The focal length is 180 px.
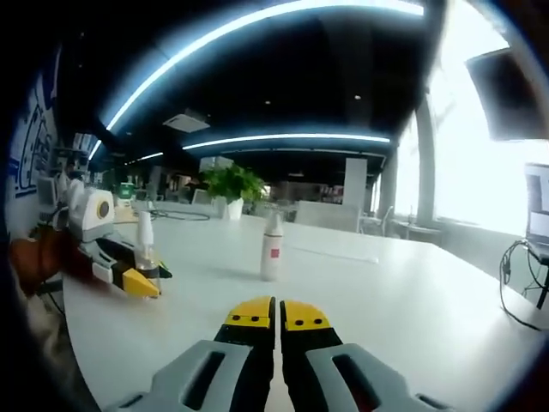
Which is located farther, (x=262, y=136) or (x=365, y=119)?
(x=262, y=136)

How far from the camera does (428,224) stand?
1696 millimetres

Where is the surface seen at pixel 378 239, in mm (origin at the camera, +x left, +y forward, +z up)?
(-518, 874, -152)

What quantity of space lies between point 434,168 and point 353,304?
2.31m

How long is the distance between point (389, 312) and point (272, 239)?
8.59 inches

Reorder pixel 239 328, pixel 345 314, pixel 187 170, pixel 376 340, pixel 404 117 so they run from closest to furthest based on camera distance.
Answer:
1. pixel 239 328
2. pixel 376 340
3. pixel 345 314
4. pixel 404 117
5. pixel 187 170

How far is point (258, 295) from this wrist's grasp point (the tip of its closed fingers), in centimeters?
14.3

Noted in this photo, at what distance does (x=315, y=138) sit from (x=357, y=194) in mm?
2039

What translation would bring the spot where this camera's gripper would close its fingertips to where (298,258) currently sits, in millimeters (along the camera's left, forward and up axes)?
(-29, 324, -65)

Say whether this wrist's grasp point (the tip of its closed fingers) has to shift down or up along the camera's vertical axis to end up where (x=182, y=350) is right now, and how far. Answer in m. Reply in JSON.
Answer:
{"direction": "down", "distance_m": 0.068}

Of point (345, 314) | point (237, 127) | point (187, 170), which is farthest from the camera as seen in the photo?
point (187, 170)

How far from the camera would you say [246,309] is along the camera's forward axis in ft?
0.28

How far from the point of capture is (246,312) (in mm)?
81

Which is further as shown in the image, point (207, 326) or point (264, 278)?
point (264, 278)

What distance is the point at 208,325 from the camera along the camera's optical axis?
15.6 cm

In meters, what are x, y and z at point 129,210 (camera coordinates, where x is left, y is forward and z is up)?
(0.655, 0.575, 0.004)

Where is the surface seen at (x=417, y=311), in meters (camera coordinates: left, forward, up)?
(-0.207, 0.190, -0.153)

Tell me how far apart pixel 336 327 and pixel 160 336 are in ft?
0.63

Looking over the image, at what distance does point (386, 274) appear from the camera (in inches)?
14.21

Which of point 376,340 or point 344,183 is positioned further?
point 344,183

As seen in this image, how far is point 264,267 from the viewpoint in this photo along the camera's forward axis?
0.989ft

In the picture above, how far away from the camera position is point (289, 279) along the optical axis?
319mm

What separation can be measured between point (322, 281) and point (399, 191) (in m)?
3.83

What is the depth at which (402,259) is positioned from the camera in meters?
0.49

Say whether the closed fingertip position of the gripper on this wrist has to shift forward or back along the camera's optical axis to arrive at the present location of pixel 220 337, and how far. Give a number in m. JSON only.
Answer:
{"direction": "back", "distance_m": 0.068}

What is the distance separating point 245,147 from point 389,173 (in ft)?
13.00

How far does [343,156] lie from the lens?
514.3 cm
